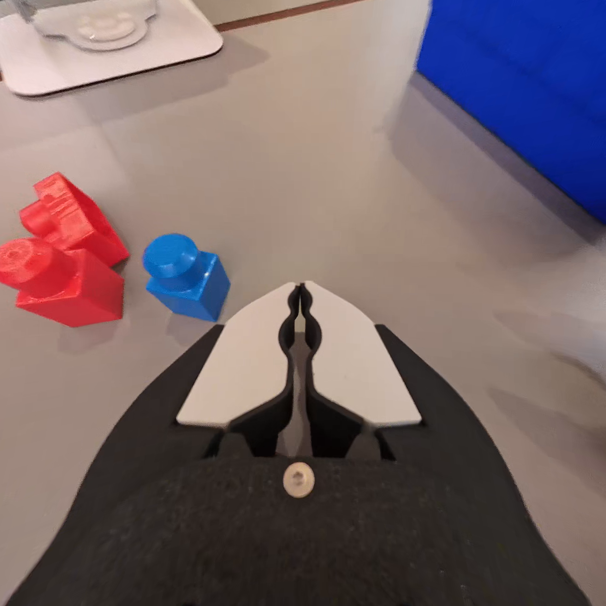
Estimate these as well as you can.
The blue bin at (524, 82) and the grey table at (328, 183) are 7.5 inches apart.
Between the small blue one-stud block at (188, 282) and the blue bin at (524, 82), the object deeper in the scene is the blue bin.
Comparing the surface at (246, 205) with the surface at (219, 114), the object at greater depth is the surface at (219, 114).
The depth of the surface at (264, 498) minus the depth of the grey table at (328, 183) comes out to -7.1 inches.
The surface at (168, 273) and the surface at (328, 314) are 3.2 inches apart.
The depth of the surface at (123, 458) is 2.2 inches.
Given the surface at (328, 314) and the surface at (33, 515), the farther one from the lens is the surface at (33, 515).
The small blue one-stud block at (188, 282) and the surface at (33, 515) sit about 5.6 inches from each other.
